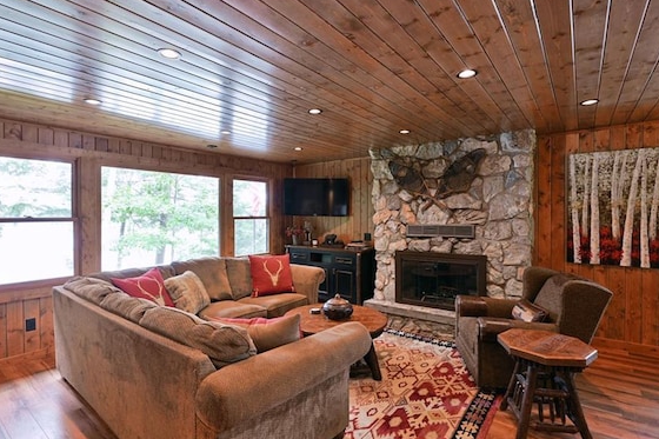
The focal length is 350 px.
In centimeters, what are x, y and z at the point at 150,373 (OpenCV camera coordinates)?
(-90, 77, 174)

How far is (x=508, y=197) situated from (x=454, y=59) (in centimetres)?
257

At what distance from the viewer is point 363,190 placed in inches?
229

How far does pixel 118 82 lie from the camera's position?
2.44 meters

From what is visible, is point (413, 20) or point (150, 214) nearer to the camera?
point (413, 20)

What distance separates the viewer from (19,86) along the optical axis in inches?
96.5

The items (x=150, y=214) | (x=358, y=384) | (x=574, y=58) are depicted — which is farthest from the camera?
(x=150, y=214)

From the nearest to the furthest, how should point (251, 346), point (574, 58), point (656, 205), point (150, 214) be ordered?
point (251, 346) → point (574, 58) → point (656, 205) → point (150, 214)

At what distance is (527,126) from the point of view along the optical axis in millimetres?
3884

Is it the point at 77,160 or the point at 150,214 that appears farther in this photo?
the point at 150,214

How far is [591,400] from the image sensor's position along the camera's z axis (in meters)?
2.76

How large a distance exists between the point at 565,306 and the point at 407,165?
2.74 meters

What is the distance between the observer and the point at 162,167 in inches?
180

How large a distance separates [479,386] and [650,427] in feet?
3.34

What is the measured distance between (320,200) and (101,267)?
3.23 m

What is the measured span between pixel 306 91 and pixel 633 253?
12.2 ft

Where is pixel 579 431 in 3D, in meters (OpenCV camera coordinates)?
(1.51, 1.29, 2.22)

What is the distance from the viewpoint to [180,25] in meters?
1.69

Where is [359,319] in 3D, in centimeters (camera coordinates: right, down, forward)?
(25, 87, 308)

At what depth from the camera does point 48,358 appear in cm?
342

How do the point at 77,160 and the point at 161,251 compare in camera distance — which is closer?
the point at 77,160

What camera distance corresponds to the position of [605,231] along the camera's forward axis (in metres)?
3.89

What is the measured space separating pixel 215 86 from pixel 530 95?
243cm
